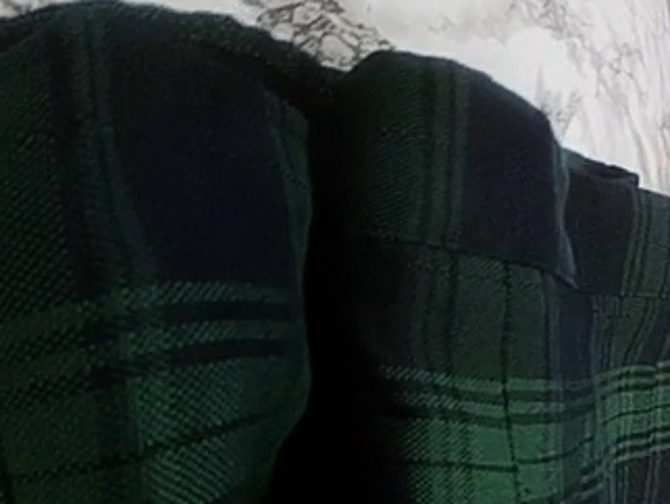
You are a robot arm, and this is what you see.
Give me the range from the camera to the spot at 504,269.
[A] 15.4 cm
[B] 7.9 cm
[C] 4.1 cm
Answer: [A] 15.4 cm
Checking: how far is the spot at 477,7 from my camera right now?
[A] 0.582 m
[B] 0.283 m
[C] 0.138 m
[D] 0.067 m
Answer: [B] 0.283 m
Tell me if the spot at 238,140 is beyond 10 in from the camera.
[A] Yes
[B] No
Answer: [B] No
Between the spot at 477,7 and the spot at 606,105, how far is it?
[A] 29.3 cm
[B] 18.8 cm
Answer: [B] 18.8 cm
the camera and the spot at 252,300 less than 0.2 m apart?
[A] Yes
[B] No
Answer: [A] Yes
